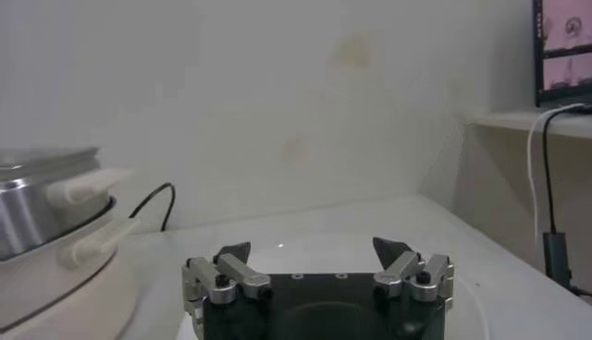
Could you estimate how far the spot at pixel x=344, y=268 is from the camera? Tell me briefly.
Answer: About 43.0 cm from the camera.
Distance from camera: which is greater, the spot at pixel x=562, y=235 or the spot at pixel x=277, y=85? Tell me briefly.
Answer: The spot at pixel x=277, y=85 is the farther one.
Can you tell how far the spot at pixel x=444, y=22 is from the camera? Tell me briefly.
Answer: It's about 61.0 cm away.
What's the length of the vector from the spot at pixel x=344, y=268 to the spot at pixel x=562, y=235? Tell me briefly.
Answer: About 32.9 cm.
